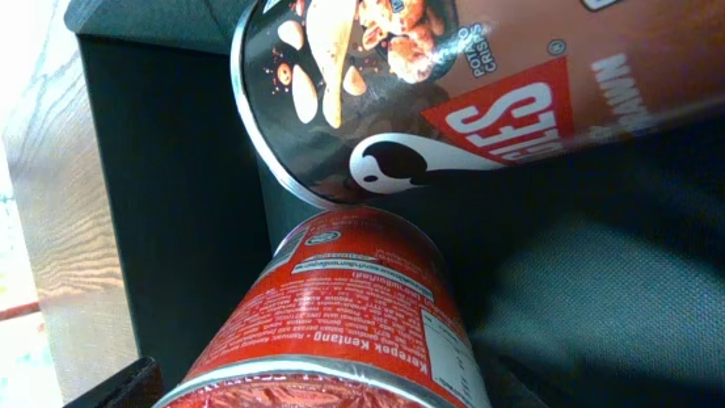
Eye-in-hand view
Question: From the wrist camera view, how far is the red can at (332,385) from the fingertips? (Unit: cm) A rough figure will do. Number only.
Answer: 3

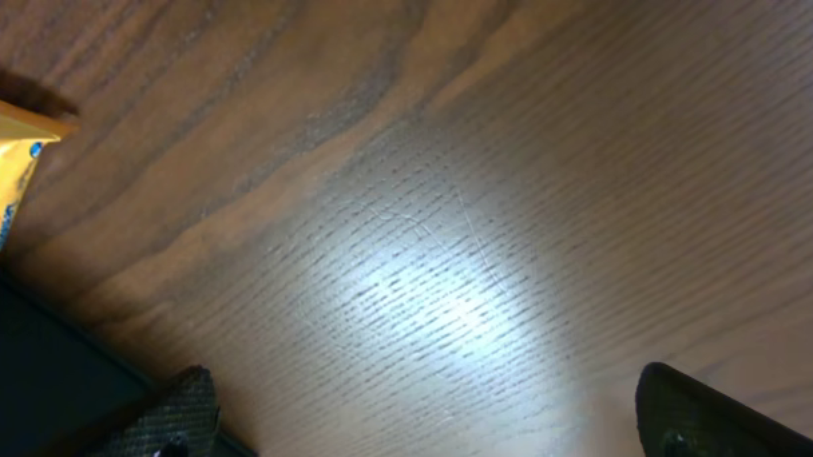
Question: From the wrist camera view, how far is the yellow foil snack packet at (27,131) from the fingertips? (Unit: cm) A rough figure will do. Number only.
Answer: 15

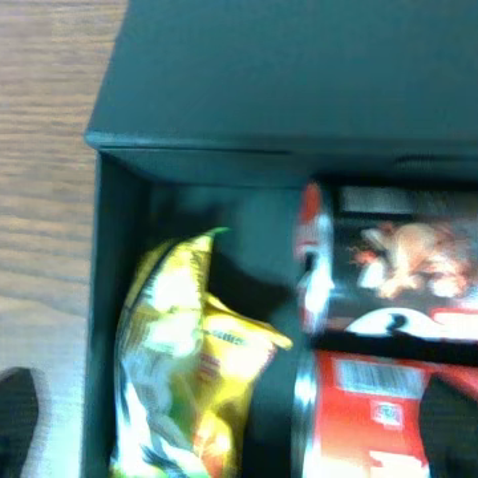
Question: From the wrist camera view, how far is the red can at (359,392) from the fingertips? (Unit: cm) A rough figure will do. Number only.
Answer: 9

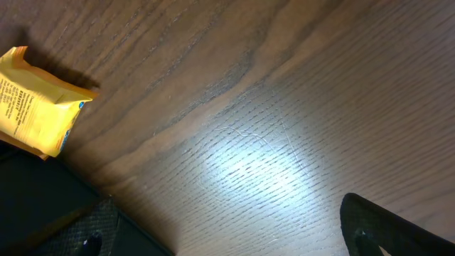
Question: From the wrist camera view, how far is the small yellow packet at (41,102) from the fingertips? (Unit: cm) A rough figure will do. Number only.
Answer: 14

